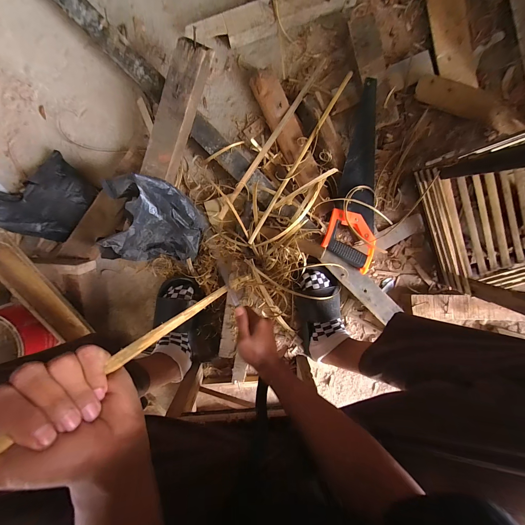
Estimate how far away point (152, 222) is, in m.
0.455
